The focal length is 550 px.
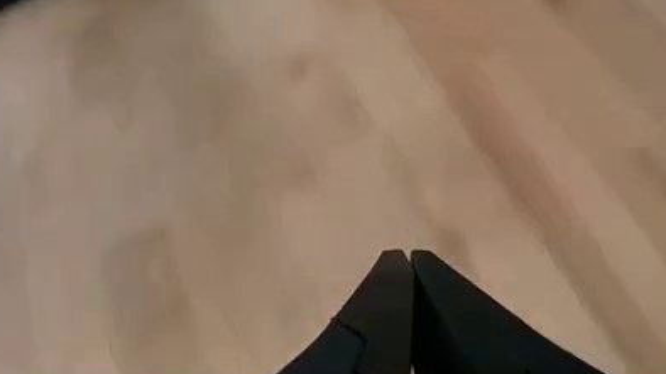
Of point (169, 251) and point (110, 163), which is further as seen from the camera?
point (110, 163)

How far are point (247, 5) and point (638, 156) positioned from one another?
11.43 inches

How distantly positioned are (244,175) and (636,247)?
223 mm

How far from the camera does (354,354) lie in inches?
2.54

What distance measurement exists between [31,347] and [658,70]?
397 millimetres

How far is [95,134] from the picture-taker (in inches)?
15.50

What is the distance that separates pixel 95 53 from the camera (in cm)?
43.6

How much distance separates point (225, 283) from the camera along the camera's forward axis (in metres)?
0.31

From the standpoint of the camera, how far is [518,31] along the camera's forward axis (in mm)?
343

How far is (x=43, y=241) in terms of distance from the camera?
36.1 centimetres

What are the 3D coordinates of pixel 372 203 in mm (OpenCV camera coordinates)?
(23, 10, 312)

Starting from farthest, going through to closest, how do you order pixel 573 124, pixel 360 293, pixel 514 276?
pixel 573 124
pixel 514 276
pixel 360 293

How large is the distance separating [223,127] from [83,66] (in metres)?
0.15

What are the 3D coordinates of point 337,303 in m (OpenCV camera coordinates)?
(0.002, 0.061, 0.289)

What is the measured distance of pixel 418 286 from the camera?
0.286 feet

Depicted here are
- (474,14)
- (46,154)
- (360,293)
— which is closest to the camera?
(360,293)

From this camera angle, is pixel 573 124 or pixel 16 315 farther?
pixel 16 315

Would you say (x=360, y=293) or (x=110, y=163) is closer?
(x=360, y=293)

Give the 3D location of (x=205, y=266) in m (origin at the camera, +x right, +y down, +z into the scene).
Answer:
(-0.073, 0.046, 0.321)

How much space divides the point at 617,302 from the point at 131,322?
259 millimetres

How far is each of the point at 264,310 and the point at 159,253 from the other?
0.263ft

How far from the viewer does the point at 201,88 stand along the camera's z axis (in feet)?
1.27

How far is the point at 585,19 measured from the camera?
0.33 metres
